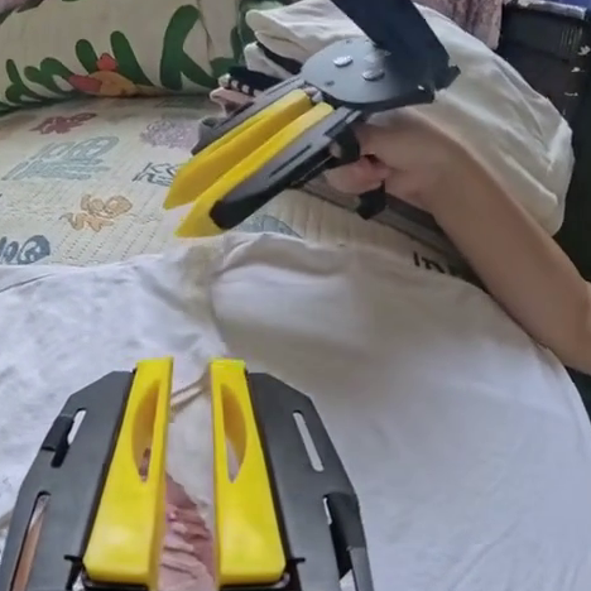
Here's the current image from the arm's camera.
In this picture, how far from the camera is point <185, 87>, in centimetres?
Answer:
67.0 centimetres
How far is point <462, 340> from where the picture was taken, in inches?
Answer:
11.6 inches
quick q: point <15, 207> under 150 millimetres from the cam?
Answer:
no
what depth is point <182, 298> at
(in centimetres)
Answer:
26.3 centimetres
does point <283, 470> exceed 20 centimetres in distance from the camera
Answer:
no
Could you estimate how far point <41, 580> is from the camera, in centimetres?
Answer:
3.8 centimetres
